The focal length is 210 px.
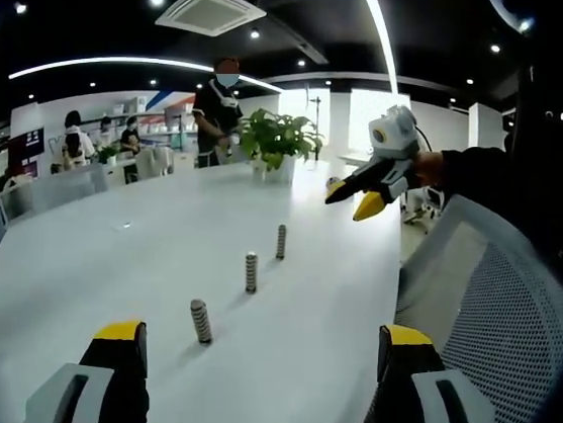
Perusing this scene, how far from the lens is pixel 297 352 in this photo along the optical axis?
0.181 m

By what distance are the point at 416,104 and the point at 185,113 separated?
17.791ft

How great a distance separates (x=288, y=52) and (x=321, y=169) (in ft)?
13.464

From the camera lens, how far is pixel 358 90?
471.7cm

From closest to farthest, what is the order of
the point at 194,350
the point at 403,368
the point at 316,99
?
the point at 403,368
the point at 194,350
the point at 316,99

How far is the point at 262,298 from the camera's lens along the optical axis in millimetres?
259

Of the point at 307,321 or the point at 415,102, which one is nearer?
the point at 307,321

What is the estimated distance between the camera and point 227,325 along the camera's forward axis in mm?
210

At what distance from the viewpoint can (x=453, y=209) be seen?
10.64 inches

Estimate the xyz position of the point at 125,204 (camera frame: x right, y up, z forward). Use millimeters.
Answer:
(-537, 33, 601)

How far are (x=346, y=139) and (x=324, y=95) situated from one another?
139.1cm

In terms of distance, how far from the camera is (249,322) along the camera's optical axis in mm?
218

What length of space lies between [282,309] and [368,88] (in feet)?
19.425

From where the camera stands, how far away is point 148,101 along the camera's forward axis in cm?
378.7

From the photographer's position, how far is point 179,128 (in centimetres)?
369.8

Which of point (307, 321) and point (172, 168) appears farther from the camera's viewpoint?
point (172, 168)

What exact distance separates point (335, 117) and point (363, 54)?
1.966 metres

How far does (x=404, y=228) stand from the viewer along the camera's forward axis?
9.038 feet

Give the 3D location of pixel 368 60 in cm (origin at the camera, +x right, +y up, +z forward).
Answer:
(204.6, 352.9, 375.6)

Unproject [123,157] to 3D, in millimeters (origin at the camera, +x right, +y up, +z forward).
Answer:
(-2552, 947, 2738)

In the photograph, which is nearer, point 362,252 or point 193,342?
point 193,342

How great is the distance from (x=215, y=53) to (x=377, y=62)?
357.7 centimetres

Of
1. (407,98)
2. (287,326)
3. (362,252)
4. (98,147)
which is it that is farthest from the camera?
(407,98)
